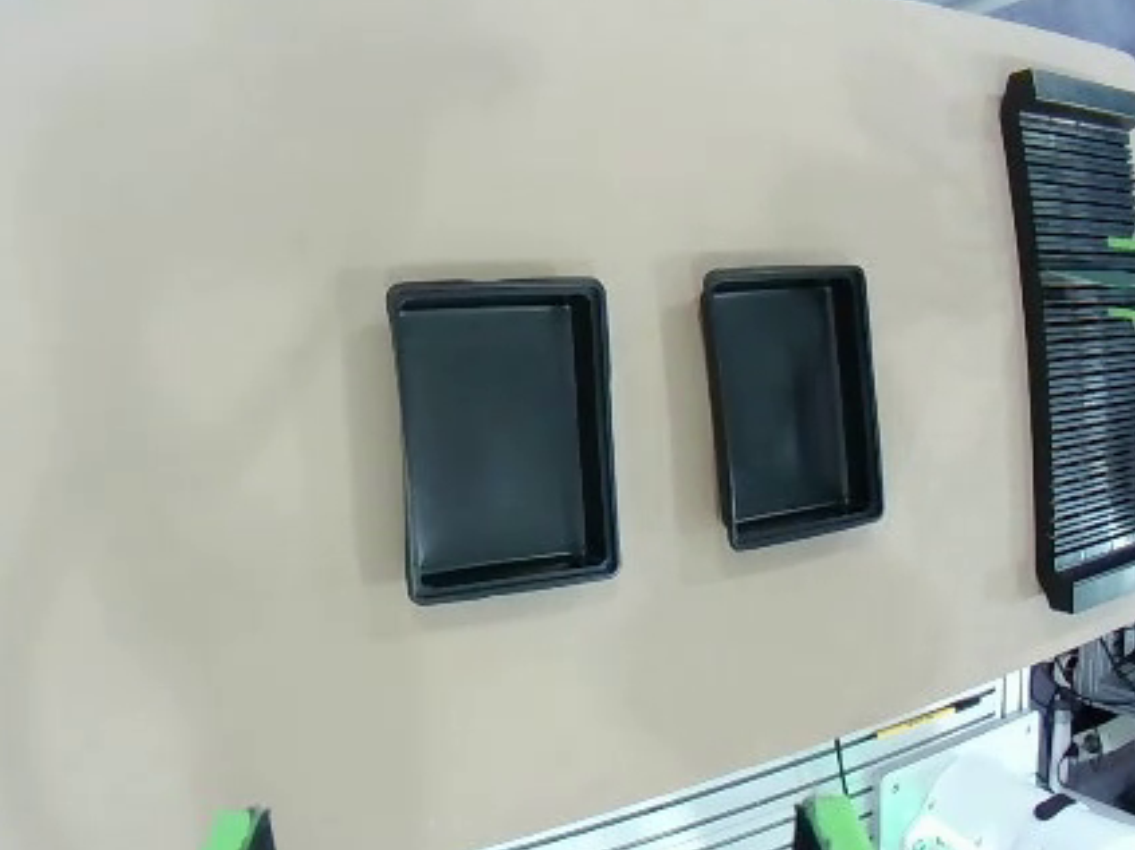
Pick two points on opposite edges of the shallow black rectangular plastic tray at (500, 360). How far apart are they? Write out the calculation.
Physical span ~ 19.0 cm
Opposite edges: (494, 282), (516, 592)
Apparent span = sqrt((516 - 494)**2 + (592 - 282)**2) = 311 px
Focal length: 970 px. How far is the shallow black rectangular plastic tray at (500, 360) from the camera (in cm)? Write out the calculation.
Distance from the camera = focal length * physical span / apparent span = 970 * 19.0 / 311 = 59.3 cm
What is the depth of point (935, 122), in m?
0.704
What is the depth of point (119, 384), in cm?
52.2
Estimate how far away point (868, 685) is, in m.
0.746
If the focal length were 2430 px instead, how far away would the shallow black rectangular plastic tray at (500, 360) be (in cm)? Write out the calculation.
Distance from the camera = focal length * physical span / apparent span = 2430 * 19.0 / 311 = 148.5 cm
